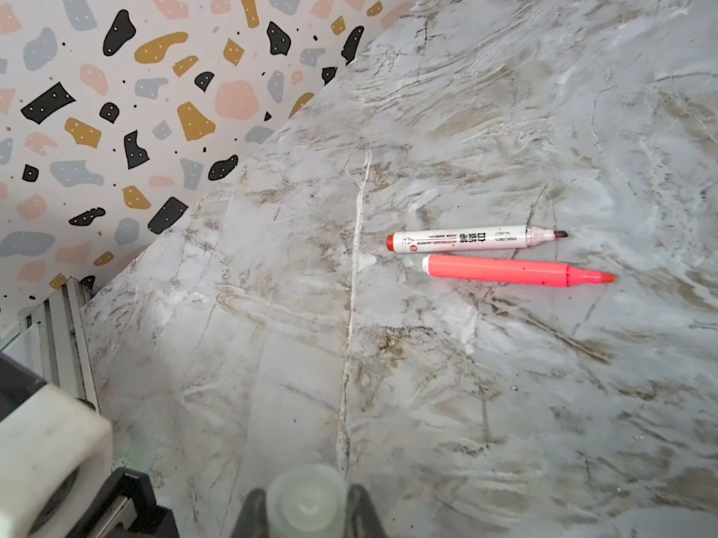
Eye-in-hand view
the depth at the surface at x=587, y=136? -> approximately 38.6 cm
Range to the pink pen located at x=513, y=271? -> approximately 33.3 cm
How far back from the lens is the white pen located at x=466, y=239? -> approximately 36.1 cm
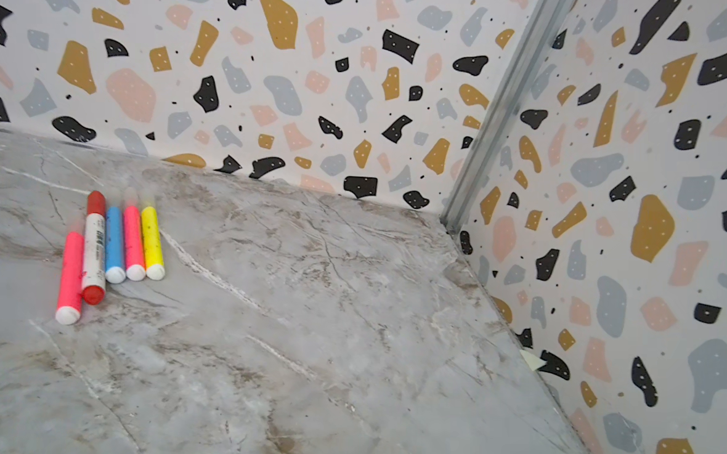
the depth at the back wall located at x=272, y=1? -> approximately 52.4 cm
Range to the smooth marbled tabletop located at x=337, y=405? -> approximately 31.6 cm
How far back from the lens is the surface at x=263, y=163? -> approximately 61.6 cm
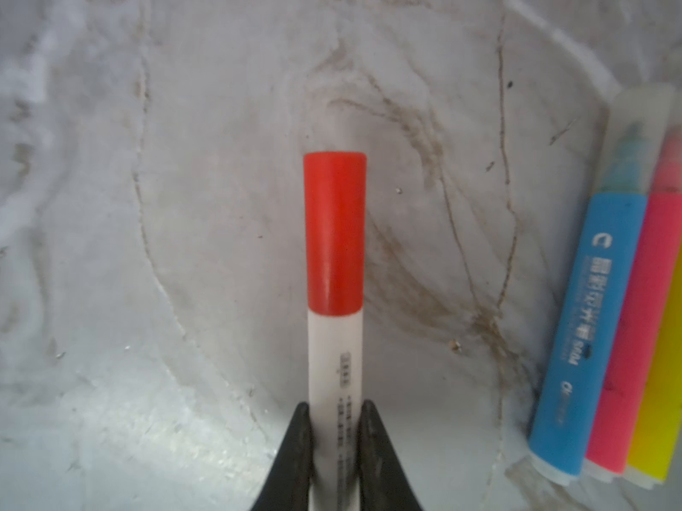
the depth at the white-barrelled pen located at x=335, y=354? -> approximately 7.4 cm
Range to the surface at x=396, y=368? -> approximately 10.8 cm
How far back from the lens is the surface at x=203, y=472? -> approximately 10.4 cm
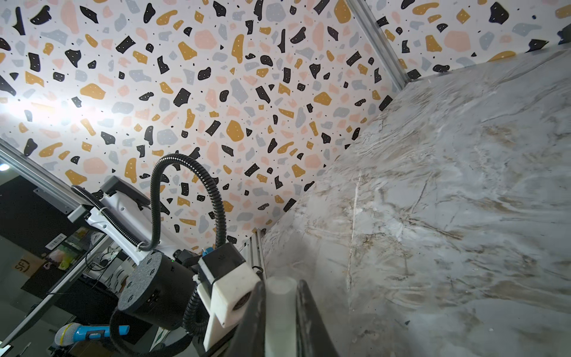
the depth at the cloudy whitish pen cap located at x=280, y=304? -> approximately 7.7 cm
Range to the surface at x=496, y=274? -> approximately 22.1 cm
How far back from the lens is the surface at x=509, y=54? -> approximately 44.6 cm
